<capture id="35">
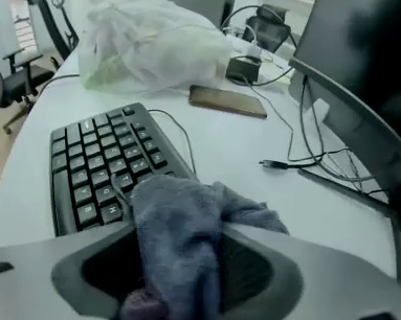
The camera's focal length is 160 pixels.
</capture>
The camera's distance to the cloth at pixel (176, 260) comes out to 3 inches.
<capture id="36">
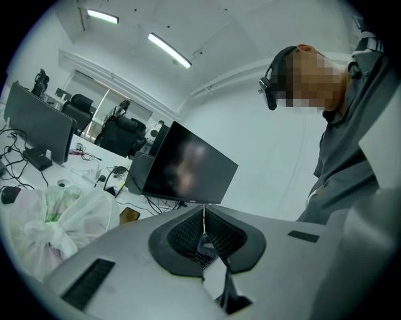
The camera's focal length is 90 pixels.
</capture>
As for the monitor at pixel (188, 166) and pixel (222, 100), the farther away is pixel (222, 100).
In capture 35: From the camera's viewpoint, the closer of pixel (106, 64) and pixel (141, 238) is pixel (141, 238).
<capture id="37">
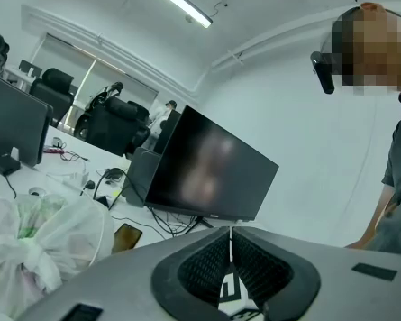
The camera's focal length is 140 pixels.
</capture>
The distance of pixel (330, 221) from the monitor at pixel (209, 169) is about 34 inches.
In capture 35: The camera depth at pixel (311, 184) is 8 inches.
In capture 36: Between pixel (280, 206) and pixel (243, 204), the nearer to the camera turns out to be pixel (280, 206).
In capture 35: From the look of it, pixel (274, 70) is 23 inches from the camera.
